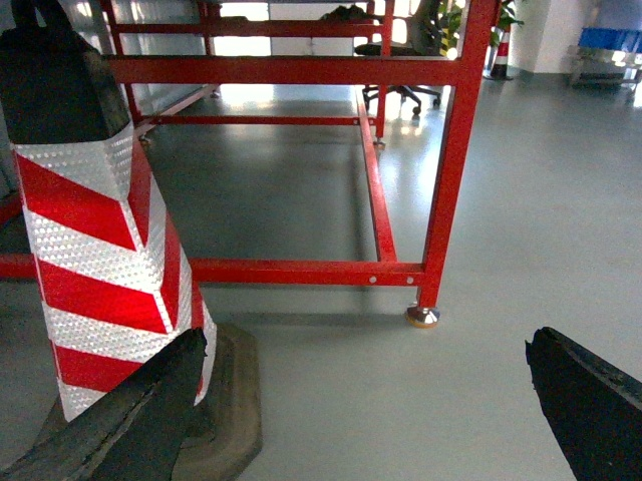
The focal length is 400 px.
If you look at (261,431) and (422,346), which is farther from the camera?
(422,346)

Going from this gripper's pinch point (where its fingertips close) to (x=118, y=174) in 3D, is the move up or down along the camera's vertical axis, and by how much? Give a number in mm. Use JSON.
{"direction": "up", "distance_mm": 109}

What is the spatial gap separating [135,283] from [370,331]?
1.754ft

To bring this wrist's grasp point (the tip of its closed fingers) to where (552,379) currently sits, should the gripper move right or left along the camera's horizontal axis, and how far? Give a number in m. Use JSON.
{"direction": "right", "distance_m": 0.042}

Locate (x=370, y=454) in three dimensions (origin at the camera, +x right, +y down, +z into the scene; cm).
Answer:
(6.9, 33.9, 65.7)

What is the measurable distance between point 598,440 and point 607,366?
0.015 meters

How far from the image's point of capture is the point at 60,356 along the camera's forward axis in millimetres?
540

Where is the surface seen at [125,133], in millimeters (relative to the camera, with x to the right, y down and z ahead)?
(-251, -143, 496)

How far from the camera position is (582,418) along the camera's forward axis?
0.269 feet

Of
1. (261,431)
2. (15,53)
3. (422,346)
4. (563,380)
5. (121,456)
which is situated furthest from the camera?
(422,346)

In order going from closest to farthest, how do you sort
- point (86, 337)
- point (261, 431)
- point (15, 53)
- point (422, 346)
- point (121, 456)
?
point (121, 456), point (15, 53), point (86, 337), point (261, 431), point (422, 346)

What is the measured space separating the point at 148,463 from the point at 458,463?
0.696m

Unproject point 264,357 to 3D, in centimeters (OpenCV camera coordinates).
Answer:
(-13.2, 22.5, 82.8)

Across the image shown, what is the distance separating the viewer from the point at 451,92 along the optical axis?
66.4 centimetres

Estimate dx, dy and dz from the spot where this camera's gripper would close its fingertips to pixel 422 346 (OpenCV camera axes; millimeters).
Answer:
(194, 188, 762)

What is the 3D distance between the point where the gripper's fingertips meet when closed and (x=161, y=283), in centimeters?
49.3

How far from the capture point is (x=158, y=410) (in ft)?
0.247

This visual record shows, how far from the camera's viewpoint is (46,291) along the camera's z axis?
50.0cm

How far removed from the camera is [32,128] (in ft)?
1.401

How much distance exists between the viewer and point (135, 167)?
510 mm

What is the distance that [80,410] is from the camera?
0.575 meters

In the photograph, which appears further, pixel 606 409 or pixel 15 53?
pixel 15 53

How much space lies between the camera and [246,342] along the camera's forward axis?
0.831 metres

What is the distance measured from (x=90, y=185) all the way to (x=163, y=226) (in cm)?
12.8

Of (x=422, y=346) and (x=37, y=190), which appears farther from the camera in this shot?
(x=422, y=346)

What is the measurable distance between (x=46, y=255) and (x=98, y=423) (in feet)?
1.685

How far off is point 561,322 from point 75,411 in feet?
3.176
